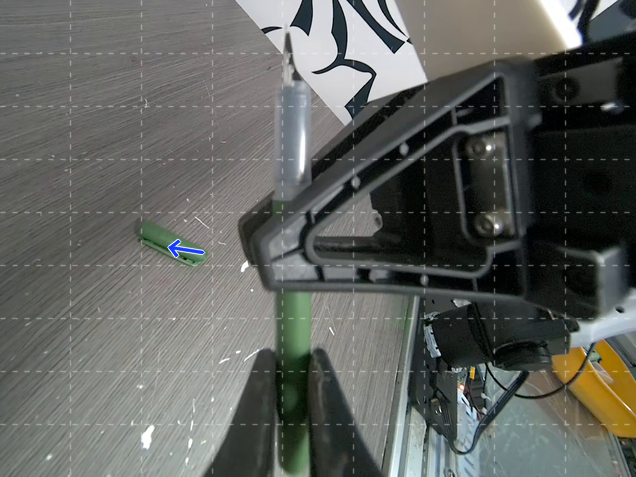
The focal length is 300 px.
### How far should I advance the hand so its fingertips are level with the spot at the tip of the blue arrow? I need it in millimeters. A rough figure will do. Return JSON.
{"value_mm": 146}

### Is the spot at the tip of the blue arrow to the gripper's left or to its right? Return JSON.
{"value": "left"}

